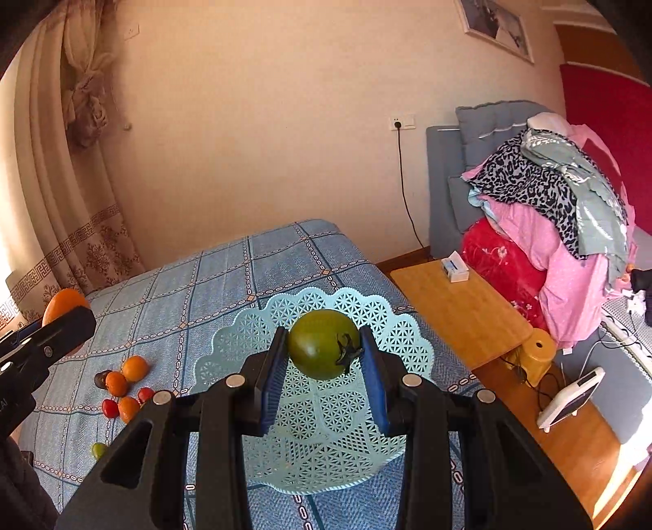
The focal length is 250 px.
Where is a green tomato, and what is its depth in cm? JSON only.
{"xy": [324, 342], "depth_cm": 10.3}
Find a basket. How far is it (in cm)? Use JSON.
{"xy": [321, 407], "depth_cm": 21.0}
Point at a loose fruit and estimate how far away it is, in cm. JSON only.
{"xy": [122, 385], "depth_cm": 23.6}
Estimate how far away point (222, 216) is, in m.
1.134
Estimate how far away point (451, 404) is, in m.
0.066
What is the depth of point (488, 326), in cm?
74.7
